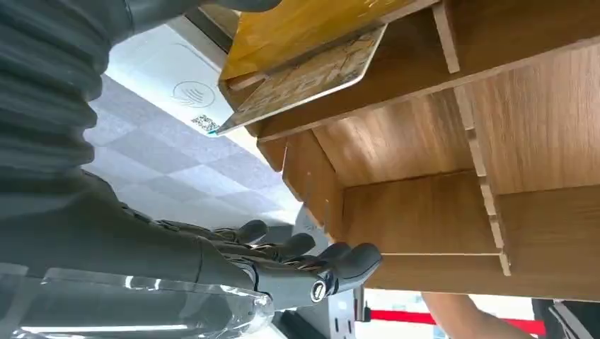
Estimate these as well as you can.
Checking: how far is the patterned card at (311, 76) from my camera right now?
About 3.9 in

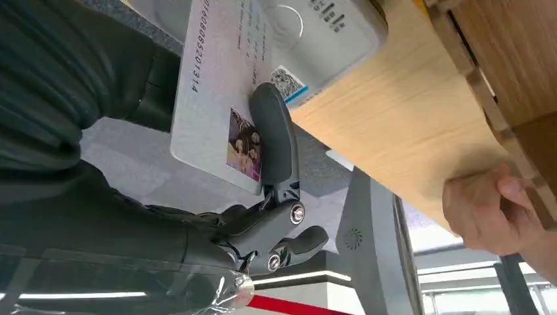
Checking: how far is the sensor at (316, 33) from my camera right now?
About 6.0 in

